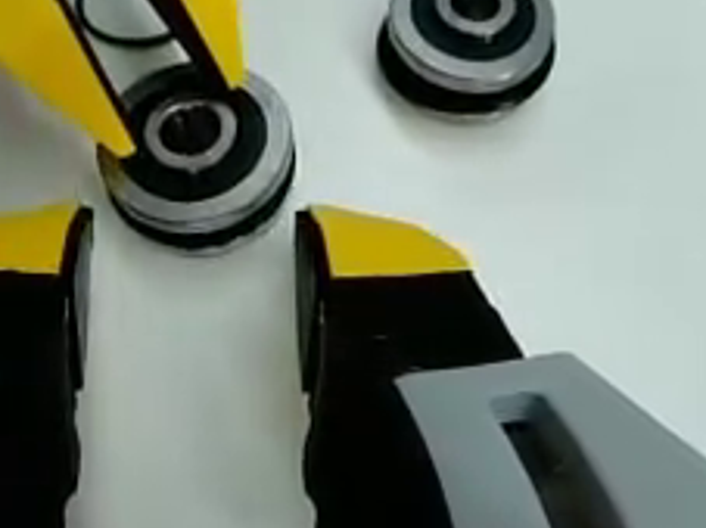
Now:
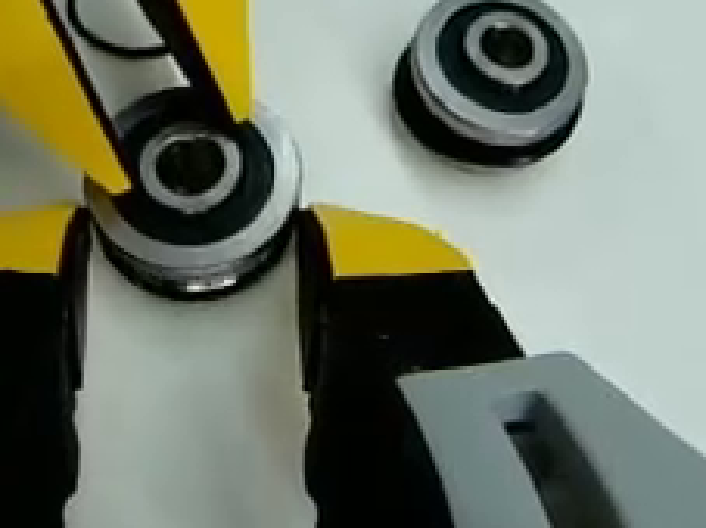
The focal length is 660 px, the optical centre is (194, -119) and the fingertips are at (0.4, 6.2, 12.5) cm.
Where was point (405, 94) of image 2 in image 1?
[386, 53]
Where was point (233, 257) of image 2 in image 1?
[232, 208]
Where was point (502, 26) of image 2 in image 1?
out of view
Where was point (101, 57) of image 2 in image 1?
[110, 46]
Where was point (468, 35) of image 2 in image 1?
out of view
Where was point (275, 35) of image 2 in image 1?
[262, 8]
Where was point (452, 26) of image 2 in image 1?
out of view
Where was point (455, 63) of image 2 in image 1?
[429, 22]
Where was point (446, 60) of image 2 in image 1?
[420, 20]
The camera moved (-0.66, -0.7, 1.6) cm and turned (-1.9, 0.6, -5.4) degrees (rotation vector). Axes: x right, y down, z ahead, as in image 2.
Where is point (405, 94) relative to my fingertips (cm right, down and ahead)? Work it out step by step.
Same point in image 1: (386, 53)
Lens distortion: too large to triangulate
Depth by eye ≈ 13.6 cm
Right of the camera ≈ 4.7 cm
Down from the camera ≈ 4.7 cm
Offset = (right, down, depth) - fingertips = (4.7, 4.7, 13.6) - (0.4, 6.2, 12.5) = (4.3, -1.5, 1.1) cm
Would the fingertips close on that exact spot? maybe
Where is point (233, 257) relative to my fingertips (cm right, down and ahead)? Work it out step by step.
Same point in image 1: (232, 208)
Lens distortion: too large to triangulate
Depth by eye ≈ 10.3 cm
Right of the camera ≈ 0.7 cm
Down from the camera ≈ 6.7 cm
Offset = (right, down, depth) - fingertips = (0.7, 6.7, 10.3) - (0.4, 6.2, 12.5) = (0.3, 0.5, -2.2) cm
Would the fingertips close on that exact spot? yes
